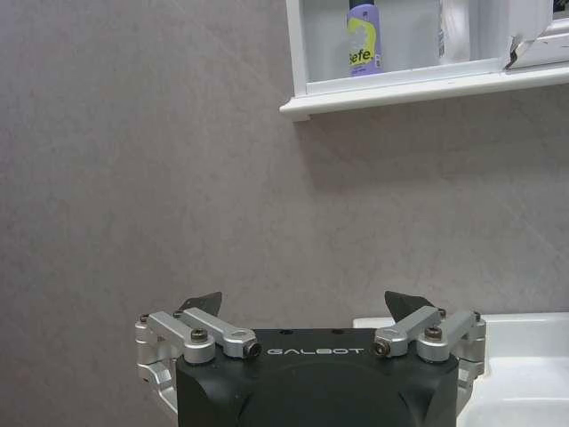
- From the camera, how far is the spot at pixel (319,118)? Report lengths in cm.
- The spot at pixel (319,118) sits about 59.3 cm away.
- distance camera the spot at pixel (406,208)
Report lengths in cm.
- The depth is 59.9 cm.
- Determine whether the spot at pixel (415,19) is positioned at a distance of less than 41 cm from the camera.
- No.
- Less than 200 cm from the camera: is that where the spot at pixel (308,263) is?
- Yes.
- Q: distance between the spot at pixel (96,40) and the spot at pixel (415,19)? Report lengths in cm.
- Best guess: 55.6 cm.
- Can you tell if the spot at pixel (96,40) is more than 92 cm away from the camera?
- No.
